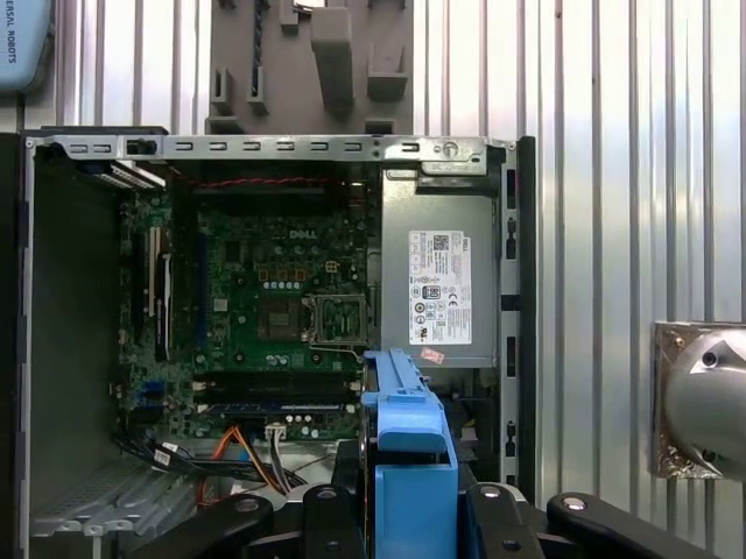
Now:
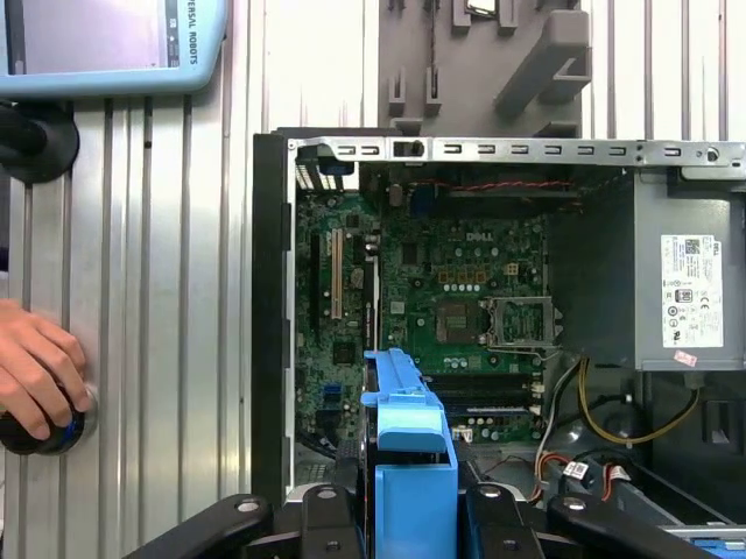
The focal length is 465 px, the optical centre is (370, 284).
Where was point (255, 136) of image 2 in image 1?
out of view
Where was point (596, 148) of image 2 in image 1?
[330, 144]
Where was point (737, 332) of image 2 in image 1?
[485, 329]
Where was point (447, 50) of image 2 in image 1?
[277, 48]
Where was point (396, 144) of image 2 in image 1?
[130, 143]
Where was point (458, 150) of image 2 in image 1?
[190, 148]
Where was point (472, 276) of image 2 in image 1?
[293, 274]
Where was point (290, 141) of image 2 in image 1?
[28, 139]
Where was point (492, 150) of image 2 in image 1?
[224, 147]
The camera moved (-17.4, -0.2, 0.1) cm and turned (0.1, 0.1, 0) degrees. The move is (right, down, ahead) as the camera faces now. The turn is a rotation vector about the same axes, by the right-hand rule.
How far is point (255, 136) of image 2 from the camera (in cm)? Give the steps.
Same point in image 1: out of view, so can't triangulate
Depth: about 29.4 cm
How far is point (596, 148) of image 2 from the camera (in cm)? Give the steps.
Same point in image 1: (330, 144)
Lens distortion: small
Without the rotation = (330, 144) rotated by (-0.1, -0.1, 0) degrees = (329, 145)
Parallax in x = 329 - 596 = -267 px
Pixels from centre = 329 - 370 = -41 px
Depth = (focal length * move right - pixels from centre * move ahead) / parallax = (465 * (-17.4) - (-41) * 0.1) / (-267) = (-8091 - (-4.1)) / (-267) = -8086.9 / (-267) = 30.3 cm
